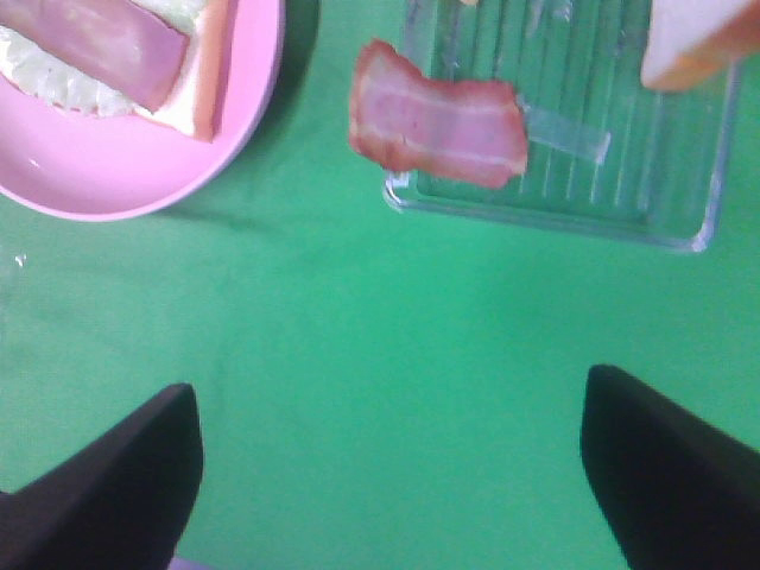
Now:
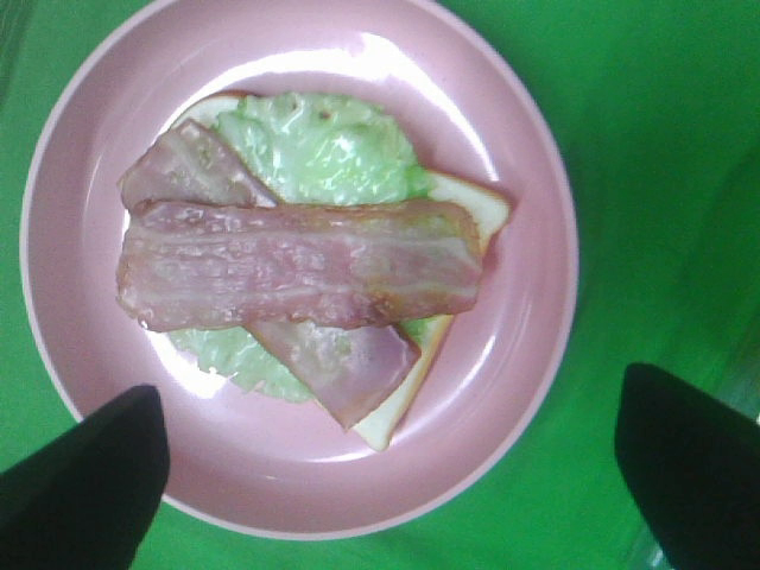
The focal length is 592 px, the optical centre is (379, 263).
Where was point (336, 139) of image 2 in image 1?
out of view
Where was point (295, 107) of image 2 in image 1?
out of view
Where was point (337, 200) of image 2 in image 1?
out of view
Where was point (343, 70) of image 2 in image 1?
out of view
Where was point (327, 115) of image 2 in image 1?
out of view
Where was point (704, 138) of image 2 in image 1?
out of view
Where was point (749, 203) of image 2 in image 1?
out of view
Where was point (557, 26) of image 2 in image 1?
out of view
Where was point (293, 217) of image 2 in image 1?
out of view
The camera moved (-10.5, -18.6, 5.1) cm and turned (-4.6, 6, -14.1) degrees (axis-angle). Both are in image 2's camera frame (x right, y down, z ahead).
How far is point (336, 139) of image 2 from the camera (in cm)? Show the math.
Match in image 1: out of view, so can't triangulate
Estimated depth ~ 21.4 cm
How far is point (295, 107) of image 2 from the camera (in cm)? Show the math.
Match in image 1: out of view, so can't triangulate
Estimated depth ~ 21.4 cm
